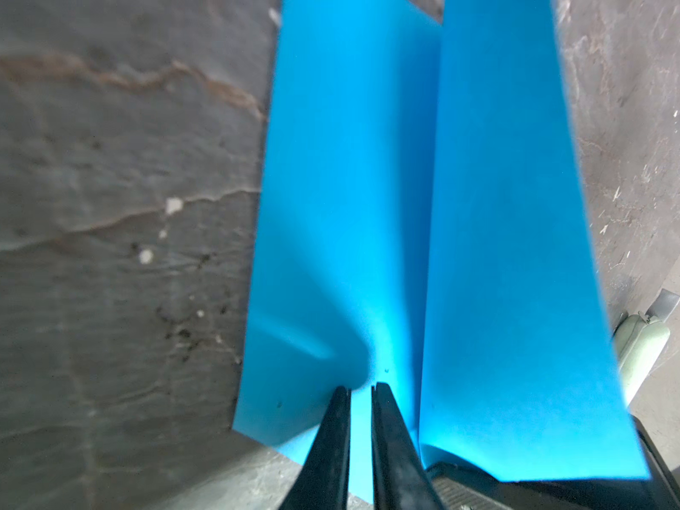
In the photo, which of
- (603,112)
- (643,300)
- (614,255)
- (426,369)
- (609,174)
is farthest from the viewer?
(643,300)

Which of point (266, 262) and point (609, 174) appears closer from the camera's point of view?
point (266, 262)

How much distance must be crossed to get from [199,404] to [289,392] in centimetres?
2.3

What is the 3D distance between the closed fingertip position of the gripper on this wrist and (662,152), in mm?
280

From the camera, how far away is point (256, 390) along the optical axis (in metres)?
0.078

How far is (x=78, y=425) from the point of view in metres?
0.059

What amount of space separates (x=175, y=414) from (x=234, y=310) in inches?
1.02

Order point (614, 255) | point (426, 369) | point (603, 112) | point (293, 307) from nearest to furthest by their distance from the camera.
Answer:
point (293, 307) → point (426, 369) → point (603, 112) → point (614, 255)

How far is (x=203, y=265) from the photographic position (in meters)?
0.058

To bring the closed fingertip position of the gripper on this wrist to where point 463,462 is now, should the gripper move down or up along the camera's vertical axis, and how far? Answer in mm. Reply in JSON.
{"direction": "down", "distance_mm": 23}

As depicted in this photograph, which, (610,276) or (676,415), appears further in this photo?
(676,415)

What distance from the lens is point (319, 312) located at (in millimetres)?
78

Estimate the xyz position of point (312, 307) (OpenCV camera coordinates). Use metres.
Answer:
(-0.007, 0.013, 0.076)

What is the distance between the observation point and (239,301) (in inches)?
2.57

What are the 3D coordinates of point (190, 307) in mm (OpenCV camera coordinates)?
(-30, 10, 61)

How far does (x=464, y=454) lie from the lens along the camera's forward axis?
0.324ft

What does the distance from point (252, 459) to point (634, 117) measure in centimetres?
23.2

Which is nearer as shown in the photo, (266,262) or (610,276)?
(266,262)

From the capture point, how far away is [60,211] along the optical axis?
4.5 cm

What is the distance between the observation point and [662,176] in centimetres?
21.7

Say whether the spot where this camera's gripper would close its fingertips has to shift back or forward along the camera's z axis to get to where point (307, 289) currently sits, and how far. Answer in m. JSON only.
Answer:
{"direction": "back", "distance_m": 0.023}

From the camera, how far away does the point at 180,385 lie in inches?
2.61

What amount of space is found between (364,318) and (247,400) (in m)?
0.037

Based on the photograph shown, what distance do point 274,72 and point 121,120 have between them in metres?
0.025

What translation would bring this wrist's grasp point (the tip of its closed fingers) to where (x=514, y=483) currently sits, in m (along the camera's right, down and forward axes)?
(0.056, 0.030, 0.005)

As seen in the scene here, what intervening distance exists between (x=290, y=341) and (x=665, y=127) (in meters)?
0.277

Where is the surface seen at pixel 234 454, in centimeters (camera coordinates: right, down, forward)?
(-2.8, 5.1, 8.3)
